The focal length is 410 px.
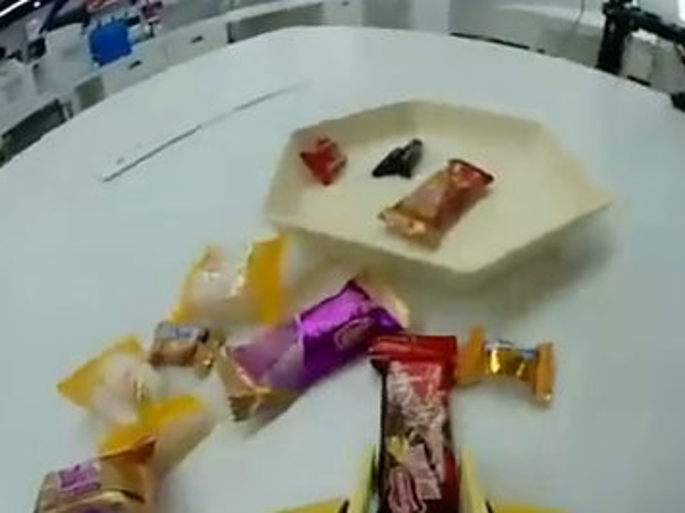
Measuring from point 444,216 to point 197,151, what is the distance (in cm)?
28.2

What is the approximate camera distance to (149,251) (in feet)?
0.883

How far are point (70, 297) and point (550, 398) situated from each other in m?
0.306

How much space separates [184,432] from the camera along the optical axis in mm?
151

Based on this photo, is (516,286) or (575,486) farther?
(516,286)

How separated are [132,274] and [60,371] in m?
0.082

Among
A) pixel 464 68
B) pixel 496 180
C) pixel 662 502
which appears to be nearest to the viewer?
pixel 662 502

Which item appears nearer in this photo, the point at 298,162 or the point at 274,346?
the point at 274,346

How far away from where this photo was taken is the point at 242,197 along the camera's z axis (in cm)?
30.2

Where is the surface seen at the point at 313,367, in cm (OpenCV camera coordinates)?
(-1.3, 4.5, 16.5)

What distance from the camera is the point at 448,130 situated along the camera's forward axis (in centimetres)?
32.5

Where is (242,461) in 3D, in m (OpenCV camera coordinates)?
(-0.043, 0.079, 0.145)

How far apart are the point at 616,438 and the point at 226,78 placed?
0.731 meters

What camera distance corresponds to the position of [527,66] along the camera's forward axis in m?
0.572

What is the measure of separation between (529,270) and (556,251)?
0.028 meters

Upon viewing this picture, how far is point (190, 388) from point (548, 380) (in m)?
0.159

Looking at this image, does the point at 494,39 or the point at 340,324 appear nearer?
the point at 340,324

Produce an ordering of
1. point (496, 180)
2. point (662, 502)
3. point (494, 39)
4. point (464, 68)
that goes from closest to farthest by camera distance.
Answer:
point (662, 502) → point (496, 180) → point (464, 68) → point (494, 39)

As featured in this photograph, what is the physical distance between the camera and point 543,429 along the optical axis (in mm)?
136

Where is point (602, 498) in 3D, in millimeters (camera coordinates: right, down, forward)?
(94, 87, 107)

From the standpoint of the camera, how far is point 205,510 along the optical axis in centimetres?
13.0

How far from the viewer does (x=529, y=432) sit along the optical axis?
13.6 cm

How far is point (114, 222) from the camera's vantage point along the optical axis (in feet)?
1.034
